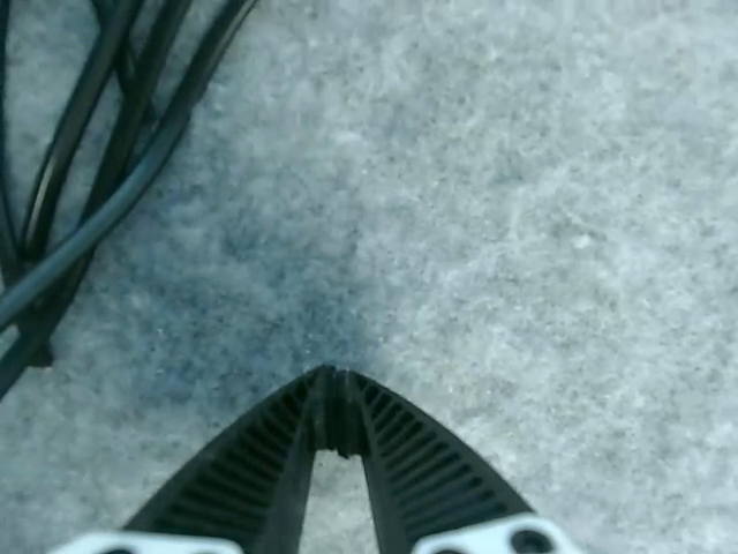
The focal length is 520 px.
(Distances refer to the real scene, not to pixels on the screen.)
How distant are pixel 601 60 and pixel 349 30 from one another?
6.7 cm

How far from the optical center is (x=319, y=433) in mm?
112

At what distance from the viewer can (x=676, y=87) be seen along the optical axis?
14.0 centimetres

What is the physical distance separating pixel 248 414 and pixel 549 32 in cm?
12.0

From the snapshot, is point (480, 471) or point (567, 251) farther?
point (567, 251)

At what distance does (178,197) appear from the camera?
5.01 inches

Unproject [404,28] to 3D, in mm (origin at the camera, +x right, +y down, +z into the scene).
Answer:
(5, -64, 133)

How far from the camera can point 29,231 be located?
0.397ft

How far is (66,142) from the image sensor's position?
0.397 ft

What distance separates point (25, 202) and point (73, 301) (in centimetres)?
2.6

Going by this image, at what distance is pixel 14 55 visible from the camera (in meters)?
0.12

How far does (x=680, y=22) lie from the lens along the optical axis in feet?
0.46

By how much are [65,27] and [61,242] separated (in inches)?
2.15

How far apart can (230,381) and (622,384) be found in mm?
101

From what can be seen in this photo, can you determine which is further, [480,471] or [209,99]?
[209,99]

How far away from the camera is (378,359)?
0.13m

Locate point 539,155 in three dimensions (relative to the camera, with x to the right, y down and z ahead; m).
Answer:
(0.041, -0.032, 0.136)

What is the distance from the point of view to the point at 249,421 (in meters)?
0.10

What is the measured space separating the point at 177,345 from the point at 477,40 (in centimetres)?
10.8

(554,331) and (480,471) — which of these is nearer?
(480,471)

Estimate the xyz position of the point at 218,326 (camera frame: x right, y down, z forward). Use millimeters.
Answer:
(-41, 12, 128)
